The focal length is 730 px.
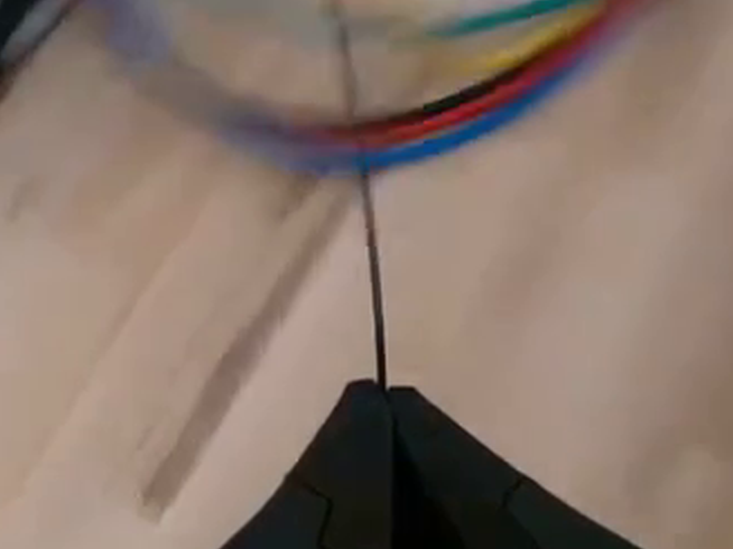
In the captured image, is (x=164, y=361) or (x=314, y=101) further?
(x=314, y=101)

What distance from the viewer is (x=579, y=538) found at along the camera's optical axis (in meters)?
0.063

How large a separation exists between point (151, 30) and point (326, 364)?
0.455 feet

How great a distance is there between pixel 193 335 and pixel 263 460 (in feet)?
0.148

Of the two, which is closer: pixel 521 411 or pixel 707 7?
pixel 521 411

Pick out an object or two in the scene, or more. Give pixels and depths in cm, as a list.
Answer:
- thin black strip (368,225): 23.9 cm

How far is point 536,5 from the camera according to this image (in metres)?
0.265

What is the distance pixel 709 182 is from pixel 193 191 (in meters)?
0.170

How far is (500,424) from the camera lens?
0.219m

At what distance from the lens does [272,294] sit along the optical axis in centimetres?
23.1

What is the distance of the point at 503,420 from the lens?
220mm

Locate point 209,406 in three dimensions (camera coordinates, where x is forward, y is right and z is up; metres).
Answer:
(0.220, -0.048, -0.041)

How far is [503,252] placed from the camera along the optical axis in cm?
23.6

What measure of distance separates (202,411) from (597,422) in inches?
4.69

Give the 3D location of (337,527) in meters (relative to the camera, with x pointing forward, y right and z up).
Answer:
(0.063, -0.003, -0.022)

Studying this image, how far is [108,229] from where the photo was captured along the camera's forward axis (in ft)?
0.778

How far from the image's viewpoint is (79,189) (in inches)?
9.50
